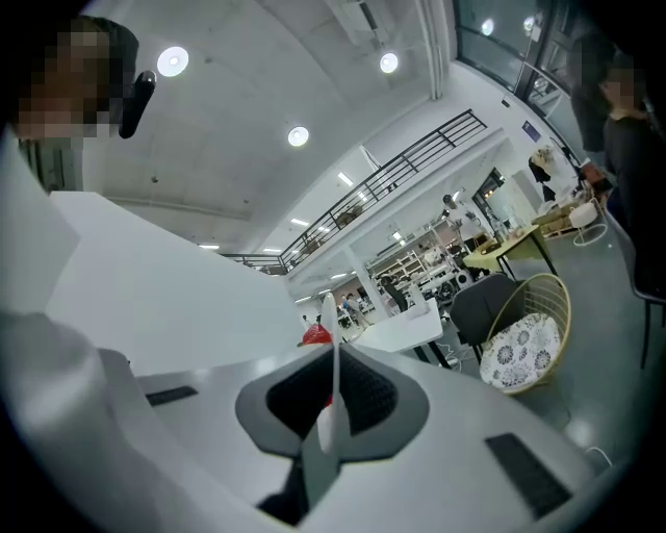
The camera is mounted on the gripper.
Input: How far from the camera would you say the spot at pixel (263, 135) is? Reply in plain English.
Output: Around 3.17 m.
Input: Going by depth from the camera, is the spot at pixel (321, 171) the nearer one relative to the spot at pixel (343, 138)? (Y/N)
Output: N.
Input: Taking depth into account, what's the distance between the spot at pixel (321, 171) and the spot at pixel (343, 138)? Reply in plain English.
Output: Close to 1.25 m.
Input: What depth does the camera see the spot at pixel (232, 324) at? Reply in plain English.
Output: It's 1.68 m away.
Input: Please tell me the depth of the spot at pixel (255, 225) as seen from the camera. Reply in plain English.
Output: Maybe 5.91 m.
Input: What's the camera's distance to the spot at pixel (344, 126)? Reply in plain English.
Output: I'd say 3.61 m.
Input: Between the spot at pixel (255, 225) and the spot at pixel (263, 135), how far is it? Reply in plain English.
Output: It comes to 3.53 m.
